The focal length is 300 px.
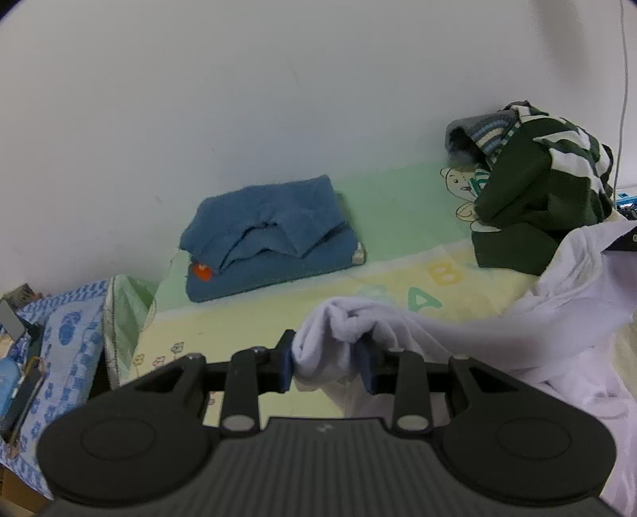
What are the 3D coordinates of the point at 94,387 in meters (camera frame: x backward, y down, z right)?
(-0.338, 0.203, -0.360)

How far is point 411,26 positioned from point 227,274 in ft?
1.603

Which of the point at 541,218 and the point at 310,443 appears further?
the point at 541,218

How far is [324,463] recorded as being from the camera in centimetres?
4.8

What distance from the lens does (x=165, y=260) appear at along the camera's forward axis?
0.584 m

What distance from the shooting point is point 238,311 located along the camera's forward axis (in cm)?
33.8

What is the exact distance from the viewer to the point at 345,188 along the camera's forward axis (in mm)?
515

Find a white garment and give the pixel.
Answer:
[458, 330]

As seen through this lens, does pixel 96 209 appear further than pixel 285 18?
Yes

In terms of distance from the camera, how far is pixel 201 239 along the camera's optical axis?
361 mm

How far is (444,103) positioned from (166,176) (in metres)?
0.527

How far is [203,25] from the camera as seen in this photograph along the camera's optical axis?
0.332 metres

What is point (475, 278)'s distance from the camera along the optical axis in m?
0.300

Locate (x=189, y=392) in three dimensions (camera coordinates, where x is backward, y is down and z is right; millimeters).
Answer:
(-69, 36, -36)

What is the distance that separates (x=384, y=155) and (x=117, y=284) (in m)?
0.560

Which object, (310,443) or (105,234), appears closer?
(310,443)

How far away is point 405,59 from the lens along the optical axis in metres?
0.404

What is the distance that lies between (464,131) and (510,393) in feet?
1.451
